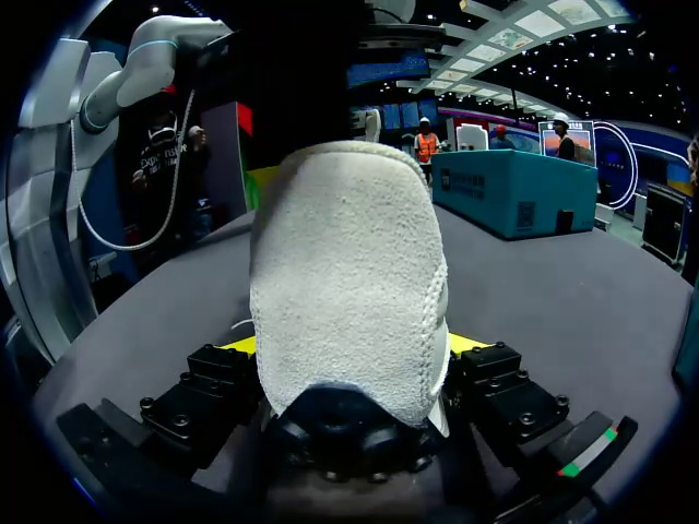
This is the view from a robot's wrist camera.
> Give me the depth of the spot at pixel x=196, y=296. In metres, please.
0.231 metres
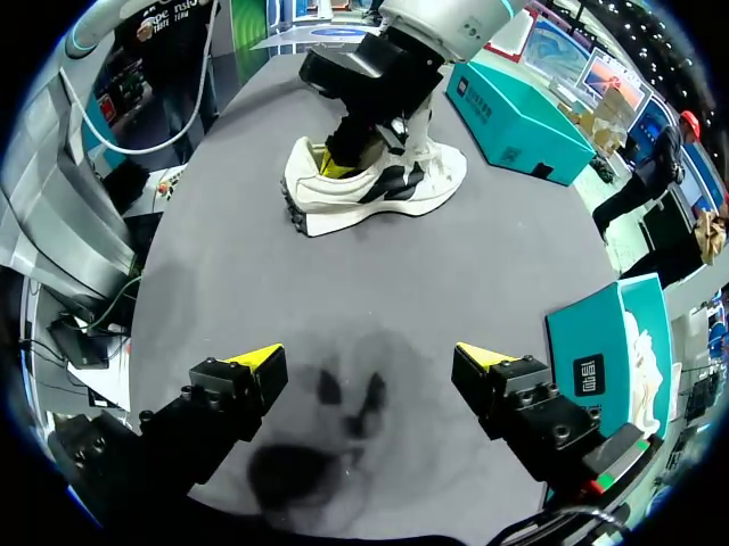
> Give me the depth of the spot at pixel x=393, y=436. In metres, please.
0.215 metres
